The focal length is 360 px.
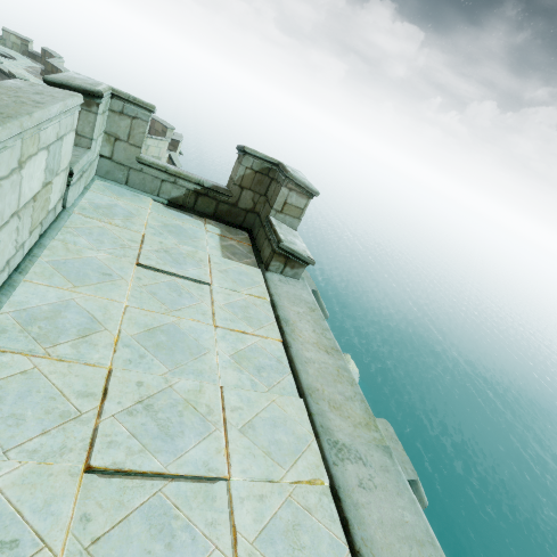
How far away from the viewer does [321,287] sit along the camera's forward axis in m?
74.9

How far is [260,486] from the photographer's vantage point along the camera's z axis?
252 cm

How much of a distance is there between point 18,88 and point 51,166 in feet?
2.39

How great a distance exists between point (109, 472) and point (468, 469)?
5422cm

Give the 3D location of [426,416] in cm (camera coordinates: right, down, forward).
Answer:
(2164, 2023, 5208)

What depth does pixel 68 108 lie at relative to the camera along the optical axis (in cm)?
367

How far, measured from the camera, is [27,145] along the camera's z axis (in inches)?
111

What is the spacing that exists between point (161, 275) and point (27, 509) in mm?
2825

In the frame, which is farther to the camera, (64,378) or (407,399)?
(407,399)

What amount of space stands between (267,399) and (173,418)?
2.98 ft

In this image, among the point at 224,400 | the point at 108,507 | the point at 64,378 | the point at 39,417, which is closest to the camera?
the point at 108,507

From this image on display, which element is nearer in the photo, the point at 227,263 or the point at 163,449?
the point at 163,449

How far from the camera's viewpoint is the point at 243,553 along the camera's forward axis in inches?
82.8

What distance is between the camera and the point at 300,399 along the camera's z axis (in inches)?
137

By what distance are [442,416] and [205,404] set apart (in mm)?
64967

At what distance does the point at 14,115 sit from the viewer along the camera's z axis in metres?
2.63

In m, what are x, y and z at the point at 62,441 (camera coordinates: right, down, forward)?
(-1.34, 1.02, 2.23)

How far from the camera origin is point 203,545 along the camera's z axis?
2067 millimetres

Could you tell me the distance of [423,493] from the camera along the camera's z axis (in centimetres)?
339

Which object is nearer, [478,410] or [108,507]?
[108,507]

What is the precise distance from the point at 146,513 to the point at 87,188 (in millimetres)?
4734

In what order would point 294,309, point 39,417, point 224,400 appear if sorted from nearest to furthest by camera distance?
point 39,417 < point 224,400 < point 294,309

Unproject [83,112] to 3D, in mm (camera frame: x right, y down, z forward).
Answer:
(-2581, -2191, 4976)
